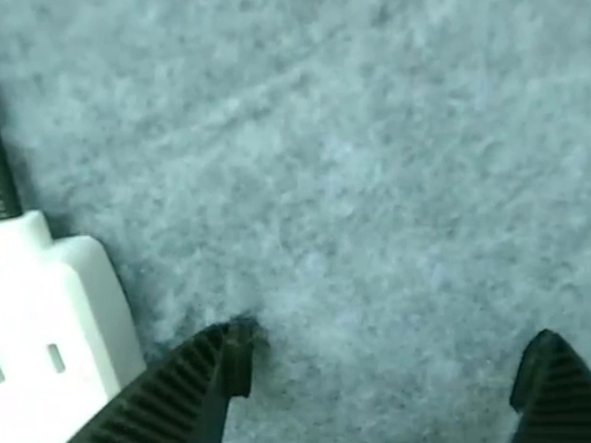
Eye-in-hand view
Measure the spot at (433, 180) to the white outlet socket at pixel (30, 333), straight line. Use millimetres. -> approx. 85 millimetres
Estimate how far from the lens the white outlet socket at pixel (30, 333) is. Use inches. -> approx. 4.0 inches
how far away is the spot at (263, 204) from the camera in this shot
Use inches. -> approx. 4.2 inches
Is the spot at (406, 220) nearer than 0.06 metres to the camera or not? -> no
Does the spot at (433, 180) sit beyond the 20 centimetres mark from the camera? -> no
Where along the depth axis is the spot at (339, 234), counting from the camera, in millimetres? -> approx. 109 millimetres
